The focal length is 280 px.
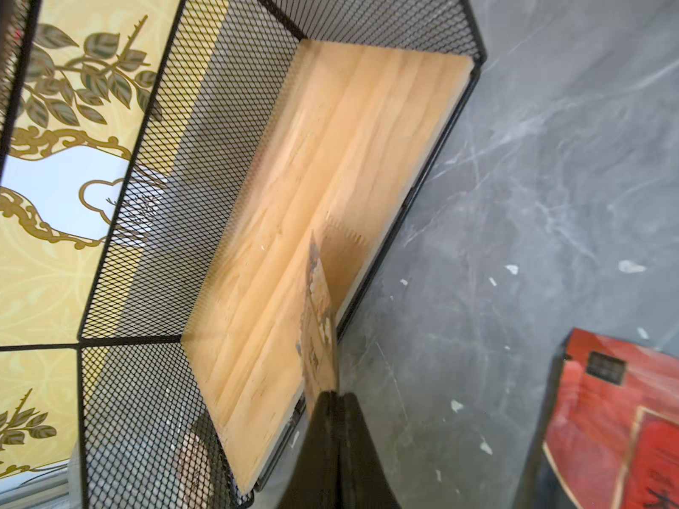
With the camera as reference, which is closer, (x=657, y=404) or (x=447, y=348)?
(x=657, y=404)

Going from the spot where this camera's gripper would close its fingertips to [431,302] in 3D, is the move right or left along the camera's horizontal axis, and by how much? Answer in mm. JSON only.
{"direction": "right", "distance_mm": 50}

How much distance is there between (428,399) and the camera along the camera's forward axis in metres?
0.144

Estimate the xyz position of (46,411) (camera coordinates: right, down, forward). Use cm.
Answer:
(-49.0, 24.5, 46.8)

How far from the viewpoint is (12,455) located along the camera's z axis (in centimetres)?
46.1

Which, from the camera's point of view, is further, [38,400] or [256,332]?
[38,400]

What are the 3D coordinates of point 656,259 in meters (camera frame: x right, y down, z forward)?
(0.111, 0.002, 0.103)

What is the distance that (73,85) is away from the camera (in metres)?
0.328

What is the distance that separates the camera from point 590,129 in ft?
0.389

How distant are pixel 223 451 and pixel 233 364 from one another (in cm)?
6.8

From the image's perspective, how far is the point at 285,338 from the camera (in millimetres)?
188

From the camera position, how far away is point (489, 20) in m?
0.149

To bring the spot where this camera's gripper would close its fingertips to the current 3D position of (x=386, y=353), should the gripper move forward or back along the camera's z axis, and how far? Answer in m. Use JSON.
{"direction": "forward", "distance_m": 0.064}

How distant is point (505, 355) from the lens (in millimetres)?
127

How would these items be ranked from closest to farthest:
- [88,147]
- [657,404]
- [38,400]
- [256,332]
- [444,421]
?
[657,404]
[444,421]
[256,332]
[88,147]
[38,400]

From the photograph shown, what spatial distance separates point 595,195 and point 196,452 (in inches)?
12.88

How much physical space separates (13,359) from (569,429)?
0.636 metres

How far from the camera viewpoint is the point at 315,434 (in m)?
0.074

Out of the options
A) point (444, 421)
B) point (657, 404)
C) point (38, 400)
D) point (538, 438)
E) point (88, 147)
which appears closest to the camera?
point (657, 404)

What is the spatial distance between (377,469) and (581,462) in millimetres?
92

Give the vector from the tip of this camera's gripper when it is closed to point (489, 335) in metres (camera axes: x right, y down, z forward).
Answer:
(0.070, -0.014, 0.035)

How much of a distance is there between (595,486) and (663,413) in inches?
1.28

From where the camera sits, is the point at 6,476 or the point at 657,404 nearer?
the point at 657,404

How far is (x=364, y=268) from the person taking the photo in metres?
0.160

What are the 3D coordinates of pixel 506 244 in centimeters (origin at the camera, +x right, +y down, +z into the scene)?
(7.6, -0.4, 13.2)

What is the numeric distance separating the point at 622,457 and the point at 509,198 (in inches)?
3.78

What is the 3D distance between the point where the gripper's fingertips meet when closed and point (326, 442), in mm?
25
